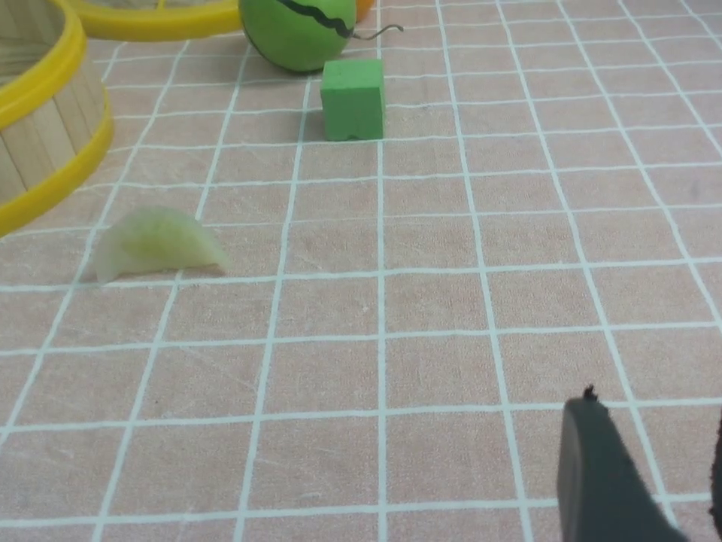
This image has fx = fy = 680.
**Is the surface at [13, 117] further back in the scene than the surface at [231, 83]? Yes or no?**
No

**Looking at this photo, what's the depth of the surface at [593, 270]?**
Maybe 322 mm.

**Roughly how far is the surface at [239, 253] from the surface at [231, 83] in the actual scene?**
Around 183 mm, point to point.

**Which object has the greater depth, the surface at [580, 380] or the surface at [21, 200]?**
The surface at [21, 200] lies farther out.

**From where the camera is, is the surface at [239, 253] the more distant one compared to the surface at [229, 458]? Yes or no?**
Yes

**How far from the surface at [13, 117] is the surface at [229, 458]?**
213 mm or so.

